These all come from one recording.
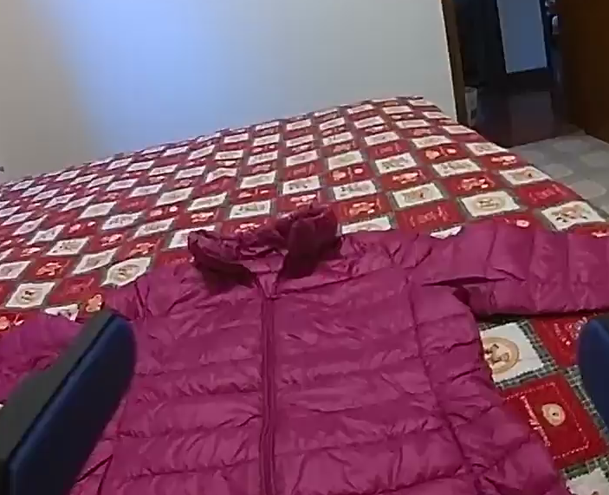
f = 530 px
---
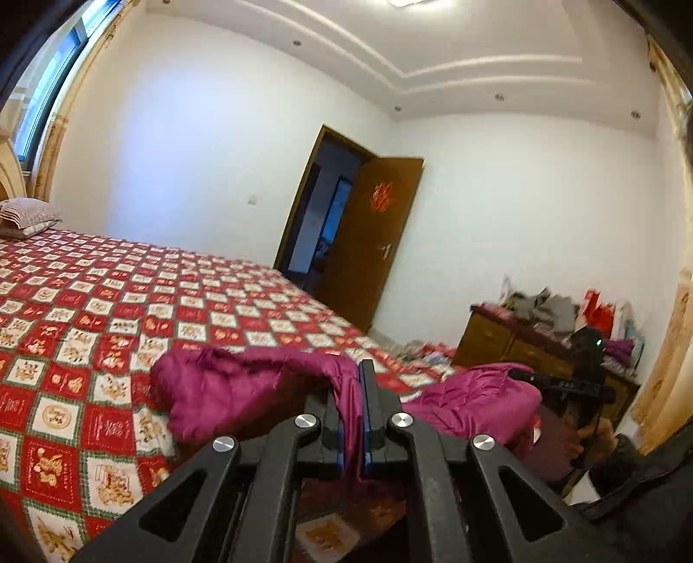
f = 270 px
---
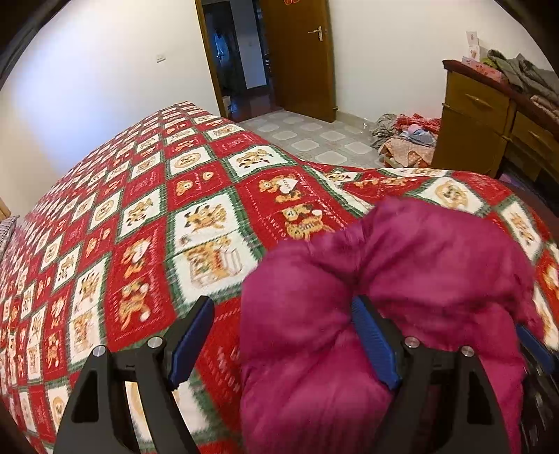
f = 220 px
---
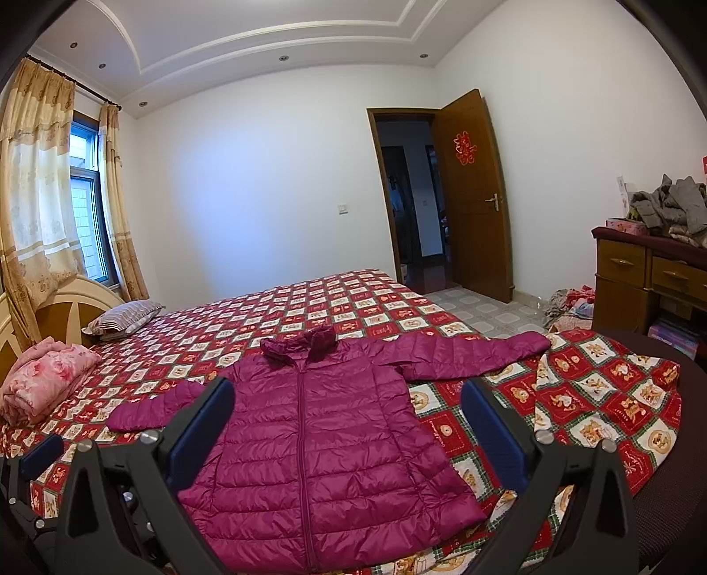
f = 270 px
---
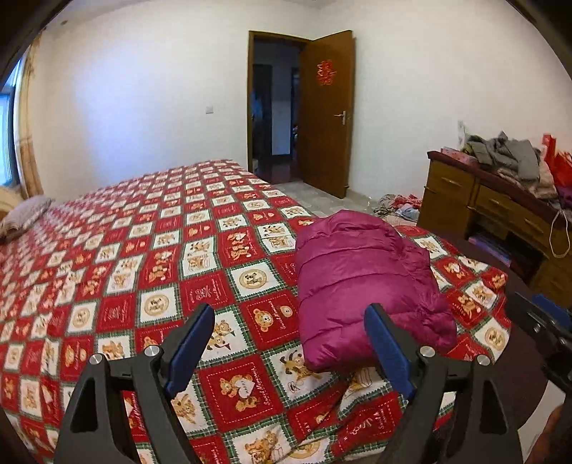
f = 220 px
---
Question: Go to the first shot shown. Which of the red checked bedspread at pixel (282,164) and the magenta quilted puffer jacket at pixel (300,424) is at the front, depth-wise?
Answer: the magenta quilted puffer jacket

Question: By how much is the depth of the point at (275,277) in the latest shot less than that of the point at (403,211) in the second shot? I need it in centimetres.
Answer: 191 centimetres

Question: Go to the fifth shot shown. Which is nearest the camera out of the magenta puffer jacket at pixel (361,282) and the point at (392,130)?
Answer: the magenta puffer jacket at pixel (361,282)

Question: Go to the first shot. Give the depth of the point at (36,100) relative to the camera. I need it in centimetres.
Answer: about 220 centimetres

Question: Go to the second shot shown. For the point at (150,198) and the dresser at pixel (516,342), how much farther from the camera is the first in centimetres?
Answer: about 40 centimetres

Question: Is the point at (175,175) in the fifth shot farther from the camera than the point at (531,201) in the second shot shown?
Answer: no

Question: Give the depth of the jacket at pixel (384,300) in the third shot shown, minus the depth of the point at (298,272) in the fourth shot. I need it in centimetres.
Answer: -226 centimetres

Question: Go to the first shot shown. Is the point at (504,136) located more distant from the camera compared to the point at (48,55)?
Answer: yes

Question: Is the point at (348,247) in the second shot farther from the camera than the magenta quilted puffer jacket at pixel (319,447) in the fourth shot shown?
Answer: yes

